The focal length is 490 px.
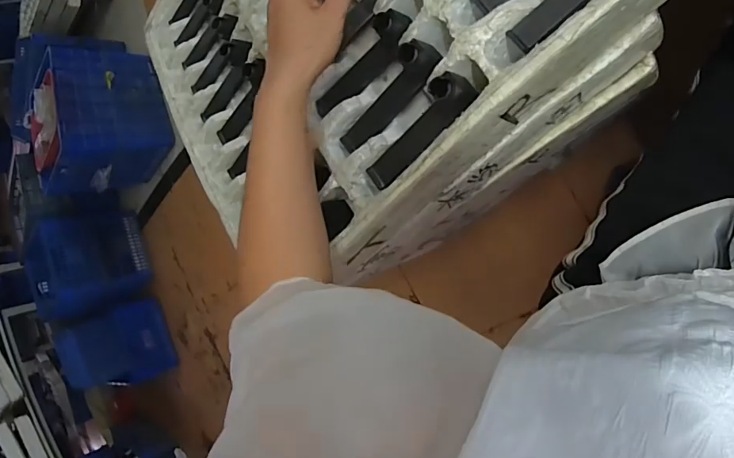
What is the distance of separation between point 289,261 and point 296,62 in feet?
0.481

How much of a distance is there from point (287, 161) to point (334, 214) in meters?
0.144

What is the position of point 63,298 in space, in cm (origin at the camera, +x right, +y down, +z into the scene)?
(-132.2, 30.0, 178.6)

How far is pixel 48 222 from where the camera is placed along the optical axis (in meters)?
1.672

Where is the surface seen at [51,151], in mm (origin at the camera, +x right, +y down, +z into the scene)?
(-1110, -241, 1412)

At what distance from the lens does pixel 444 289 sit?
1230 millimetres

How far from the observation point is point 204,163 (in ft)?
1.925

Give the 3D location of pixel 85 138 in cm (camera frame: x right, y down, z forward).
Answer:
(-98.5, -28.5, 145.9)

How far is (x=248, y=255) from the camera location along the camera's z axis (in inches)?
14.48

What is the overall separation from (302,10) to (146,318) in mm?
1861

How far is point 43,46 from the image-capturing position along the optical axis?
150.5cm

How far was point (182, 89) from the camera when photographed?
2.019 ft

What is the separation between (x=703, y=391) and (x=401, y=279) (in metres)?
1.090

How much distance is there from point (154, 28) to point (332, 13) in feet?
1.425

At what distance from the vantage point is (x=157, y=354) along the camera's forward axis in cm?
188.0

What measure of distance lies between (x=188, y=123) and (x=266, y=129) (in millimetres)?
296

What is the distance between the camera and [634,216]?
39.0cm

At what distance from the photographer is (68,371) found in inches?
72.03
